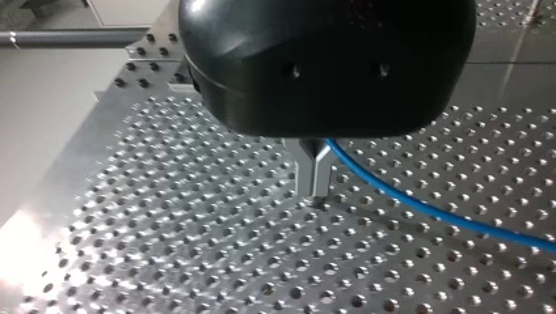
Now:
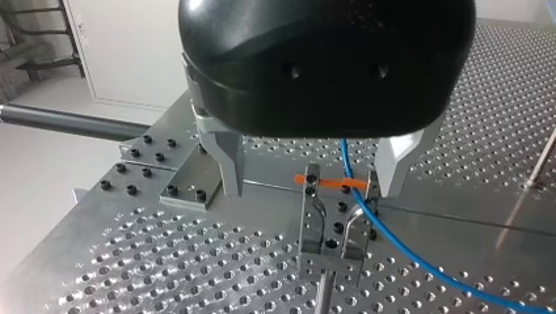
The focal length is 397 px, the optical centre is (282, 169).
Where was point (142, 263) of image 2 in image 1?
[162, 139]
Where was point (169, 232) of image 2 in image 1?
[182, 112]
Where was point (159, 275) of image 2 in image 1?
[178, 146]
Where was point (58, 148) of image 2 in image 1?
[79, 81]
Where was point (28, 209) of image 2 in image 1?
[66, 142]
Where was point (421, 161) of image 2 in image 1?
hidden
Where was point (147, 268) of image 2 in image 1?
[167, 142]
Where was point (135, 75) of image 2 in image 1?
out of view
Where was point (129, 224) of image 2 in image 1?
[145, 110]
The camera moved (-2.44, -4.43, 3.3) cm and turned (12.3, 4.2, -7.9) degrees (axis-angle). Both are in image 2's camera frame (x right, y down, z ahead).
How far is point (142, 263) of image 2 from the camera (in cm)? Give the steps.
In image 1: (162, 139)
Lens distortion: small
Corrected for the turn = (162, 139) rotated by (-12.3, -4.2, 7.9) degrees = (129, 206)
Disparity in y = 206 - 263 = -57 px
Pixels from centre = 206 - 169 = 37 px
Depth = (focal length · move down - pixels from centre · move ahead) / disparity = (397 · (-4.43) - 37 · 3.3) / (-57) = (-1758.71 - 122.1) / (-57) = -1880.81 / (-57) = 33.0 cm
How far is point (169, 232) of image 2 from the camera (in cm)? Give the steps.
In image 1: (182, 112)
Lens distortion: small
Corrected for the turn = (182, 112) rotated by (-12.3, -4.2, 7.9) degrees = (155, 182)
Disparity in y = 182 - 232 = -50 px
Pixels from centre = 182 - 169 = 13 px
Depth = (focal length · move down - pixels from centre · move ahead) / disparity = (397 · (-4.43) - 13 · 3.3) / (-50) = (-1758.71 - 42.9) / (-50) = -1801.61 / (-50) = 36.0 cm
